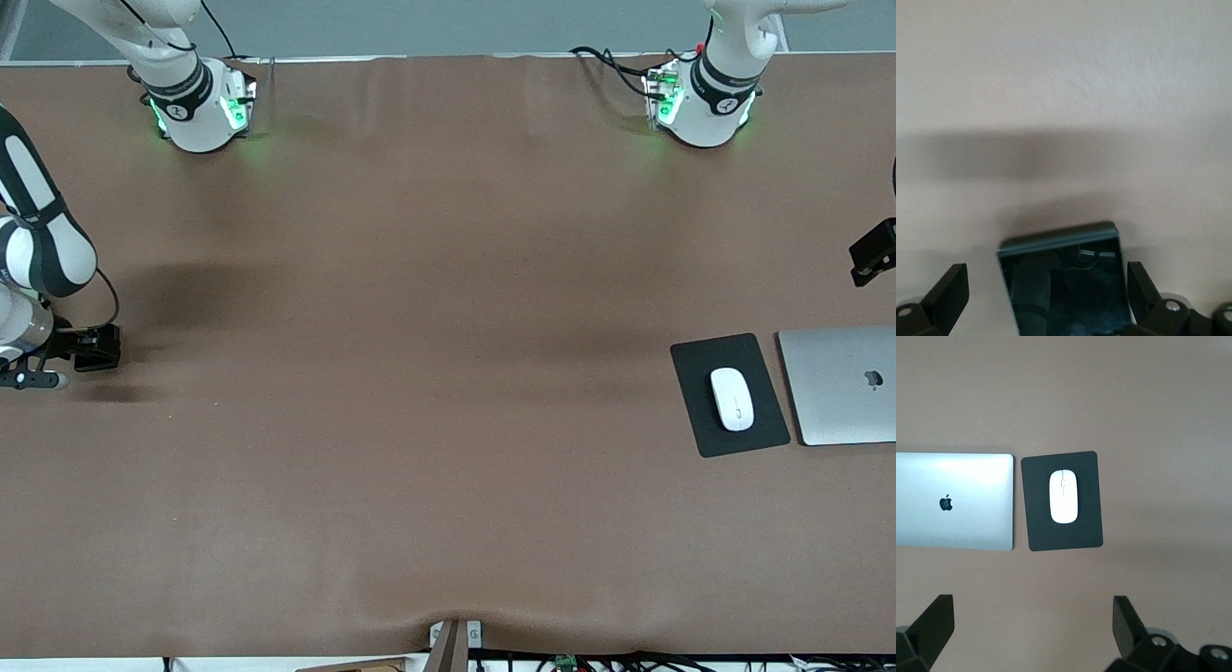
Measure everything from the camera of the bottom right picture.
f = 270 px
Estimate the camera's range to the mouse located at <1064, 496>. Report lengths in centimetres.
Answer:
That's 57.7 cm.
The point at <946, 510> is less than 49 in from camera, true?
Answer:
Yep.
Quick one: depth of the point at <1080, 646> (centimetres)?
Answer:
The camera is 62.2 cm from the point at <1080, 646>.
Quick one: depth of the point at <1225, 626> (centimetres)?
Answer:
It's roughly 61.1 cm from the lens.
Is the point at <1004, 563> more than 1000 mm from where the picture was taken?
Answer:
Nope.
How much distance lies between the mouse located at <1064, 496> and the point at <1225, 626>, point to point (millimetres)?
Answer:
Close to 459 mm.
